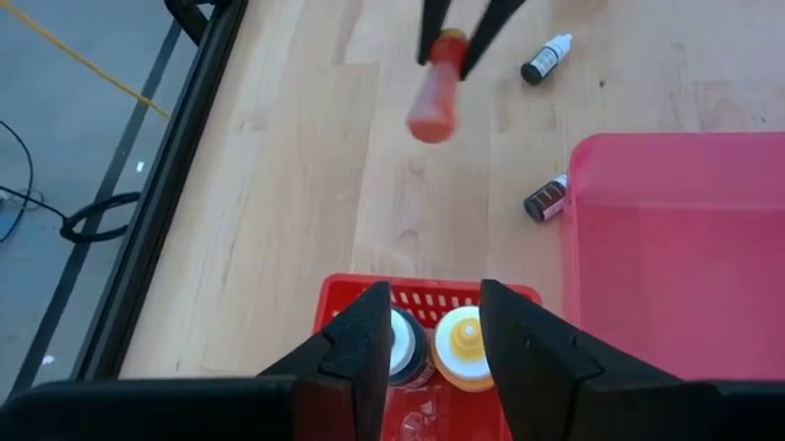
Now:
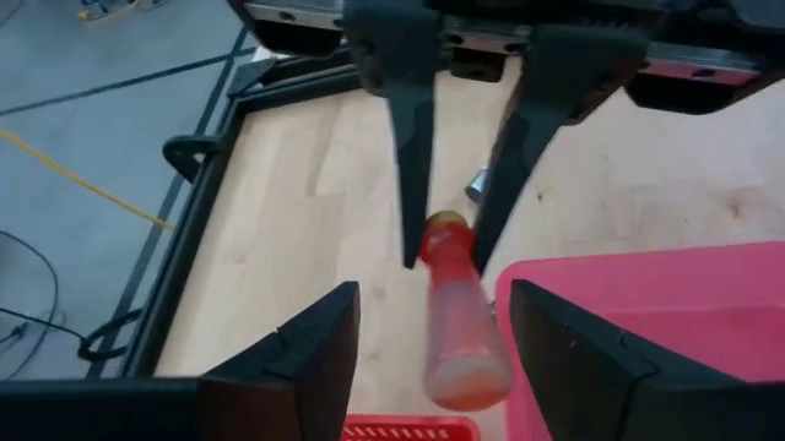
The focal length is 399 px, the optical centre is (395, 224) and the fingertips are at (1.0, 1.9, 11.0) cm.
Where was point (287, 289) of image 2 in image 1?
[313, 157]
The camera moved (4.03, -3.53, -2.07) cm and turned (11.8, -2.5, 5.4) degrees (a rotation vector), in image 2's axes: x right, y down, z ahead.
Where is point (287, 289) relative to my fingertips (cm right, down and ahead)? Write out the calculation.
Match in image 1: (313, 157)
Lens distortion: small
With the camera's turn undone = (313, 157) rotated by (-11.8, 2.5, -5.4) degrees = (330, 247)
Parallax in x = 330 - 287 = 43 px
Pixels from centre = 330 - 395 = -65 px
Depth = (focal length * move right - pixels from centre * move ahead) / parallax = (399 * 4.03 - (-65) * (-2.07)) / 43 = (1607.97 - 134.55) / 43 = 1473.42 / 43 = 34.3 cm
Right of the camera = (x - centre x) * depth / focal length = (287 - 395) * 34.3 / 399 = -9.3 cm
Down from the camera = (y - centre y) * depth / focal length = (289 - 224) * 34.3 / 399 = 5.6 cm
Offset = (right, down, depth) - fingertips = (-9.3, 5.6, 34.3) - (1.0, 1.9, 11.0) = (-10.3, 3.7, 23.3) cm
Is that point where the fingertips would close? no
